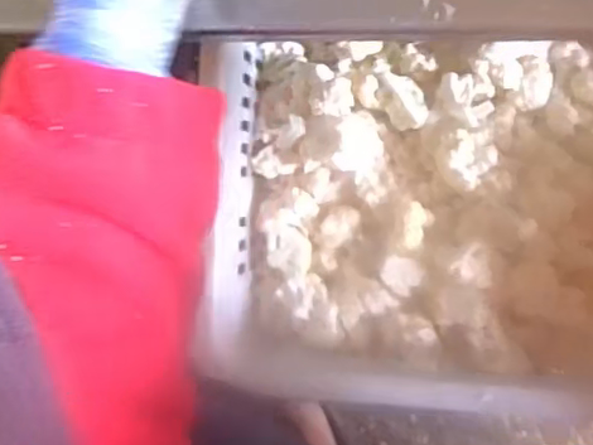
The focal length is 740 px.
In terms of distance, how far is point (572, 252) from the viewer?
520 mm

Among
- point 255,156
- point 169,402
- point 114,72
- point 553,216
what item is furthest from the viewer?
point 255,156

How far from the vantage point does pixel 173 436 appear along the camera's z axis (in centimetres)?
27.0

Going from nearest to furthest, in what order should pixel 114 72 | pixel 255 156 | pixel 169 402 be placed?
pixel 114 72, pixel 169 402, pixel 255 156

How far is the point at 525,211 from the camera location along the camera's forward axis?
1.639ft

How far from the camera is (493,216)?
1.664 ft

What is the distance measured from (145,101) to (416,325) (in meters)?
0.33

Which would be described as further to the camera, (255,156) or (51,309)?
(255,156)

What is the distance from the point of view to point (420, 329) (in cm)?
51.4

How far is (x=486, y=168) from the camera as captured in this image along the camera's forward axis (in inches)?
19.60

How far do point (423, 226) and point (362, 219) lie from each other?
4.6 centimetres

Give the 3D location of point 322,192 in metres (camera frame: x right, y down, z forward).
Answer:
(0.019, -0.023, 0.552)

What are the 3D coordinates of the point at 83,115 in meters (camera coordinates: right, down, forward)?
(-0.068, -0.034, 0.234)

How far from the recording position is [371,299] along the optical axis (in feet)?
1.71

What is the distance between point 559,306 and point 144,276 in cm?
33.7

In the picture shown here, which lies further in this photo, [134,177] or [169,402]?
[169,402]

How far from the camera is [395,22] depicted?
0.924 feet

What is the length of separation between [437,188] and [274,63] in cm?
16.5

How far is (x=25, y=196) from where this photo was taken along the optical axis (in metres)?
0.23

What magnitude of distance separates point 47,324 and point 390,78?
35.1 cm

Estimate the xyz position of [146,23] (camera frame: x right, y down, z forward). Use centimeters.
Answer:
(-5.0, -6.7, 24.3)

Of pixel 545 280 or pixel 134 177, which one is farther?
pixel 545 280
